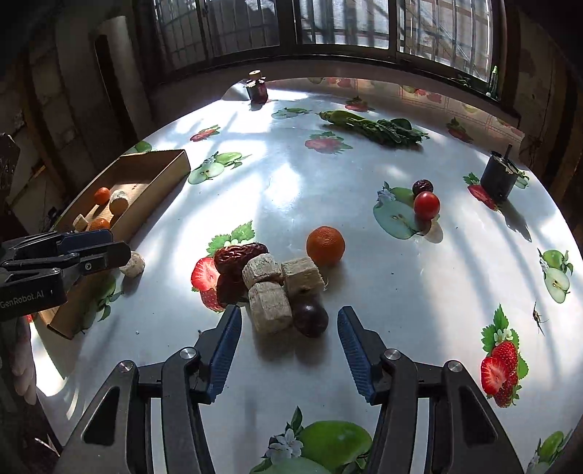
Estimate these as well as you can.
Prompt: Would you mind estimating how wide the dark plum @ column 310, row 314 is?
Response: Roughly 2.2 centimeters.

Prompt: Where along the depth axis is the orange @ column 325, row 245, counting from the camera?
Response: The orange @ column 325, row 245 sits about 16.7 centimeters away.

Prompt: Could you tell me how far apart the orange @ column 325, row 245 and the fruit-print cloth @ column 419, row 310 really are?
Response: Straight line: 9.1 centimeters.

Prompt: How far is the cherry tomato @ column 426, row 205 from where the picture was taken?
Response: The camera is 19.0 centimeters from the cherry tomato @ column 426, row 205.

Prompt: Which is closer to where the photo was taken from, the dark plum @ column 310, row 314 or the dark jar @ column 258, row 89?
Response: Closer: the dark plum

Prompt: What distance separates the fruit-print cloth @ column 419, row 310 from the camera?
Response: Approximately 14.9 centimeters.

